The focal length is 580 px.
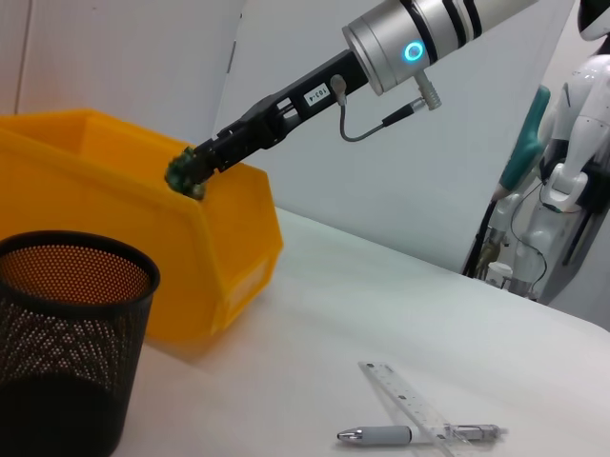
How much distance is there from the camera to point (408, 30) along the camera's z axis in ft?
1.373

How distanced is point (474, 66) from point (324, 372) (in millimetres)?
468

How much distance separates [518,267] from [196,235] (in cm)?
163.3

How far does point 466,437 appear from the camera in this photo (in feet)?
1.403

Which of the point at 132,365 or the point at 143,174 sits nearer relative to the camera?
the point at 132,365

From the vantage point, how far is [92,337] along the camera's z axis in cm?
27.4

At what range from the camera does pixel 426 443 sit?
414mm

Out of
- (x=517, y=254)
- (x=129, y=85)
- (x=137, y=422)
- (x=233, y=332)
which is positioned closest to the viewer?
(x=137, y=422)

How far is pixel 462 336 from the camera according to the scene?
23.78 inches

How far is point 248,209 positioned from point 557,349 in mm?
378

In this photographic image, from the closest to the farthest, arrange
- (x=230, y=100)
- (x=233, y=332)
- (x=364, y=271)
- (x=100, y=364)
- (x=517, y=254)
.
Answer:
(x=100, y=364), (x=233, y=332), (x=364, y=271), (x=230, y=100), (x=517, y=254)

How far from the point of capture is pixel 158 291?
422 millimetres

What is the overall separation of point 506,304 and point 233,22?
0.515 meters

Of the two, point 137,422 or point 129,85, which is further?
point 129,85

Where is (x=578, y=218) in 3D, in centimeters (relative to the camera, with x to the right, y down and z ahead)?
(90.8, -4.1, 190.2)

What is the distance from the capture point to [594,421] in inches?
20.18

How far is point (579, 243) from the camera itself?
1908mm

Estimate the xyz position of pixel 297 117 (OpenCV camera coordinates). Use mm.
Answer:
(0, -91, 463)

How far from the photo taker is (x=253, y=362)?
45.1 centimetres

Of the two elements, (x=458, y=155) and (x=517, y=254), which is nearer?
(x=458, y=155)

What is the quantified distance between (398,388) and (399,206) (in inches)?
15.05

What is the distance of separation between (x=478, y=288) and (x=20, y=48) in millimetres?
582

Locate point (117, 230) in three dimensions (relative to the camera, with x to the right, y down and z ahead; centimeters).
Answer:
(-12.8, 0.0, 41.5)
